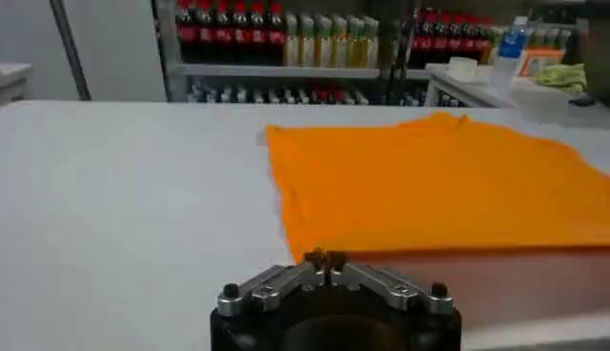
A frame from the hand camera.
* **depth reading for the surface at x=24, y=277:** 0.282 meters
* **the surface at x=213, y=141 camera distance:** 0.545 meters
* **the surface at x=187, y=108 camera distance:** 0.680 meters
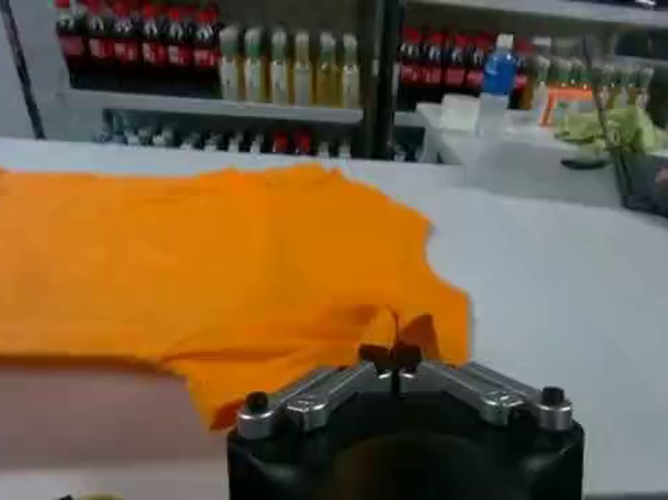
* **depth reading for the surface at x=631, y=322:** 0.375 meters
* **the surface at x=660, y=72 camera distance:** 1.385 meters
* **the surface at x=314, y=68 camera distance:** 1.392 meters
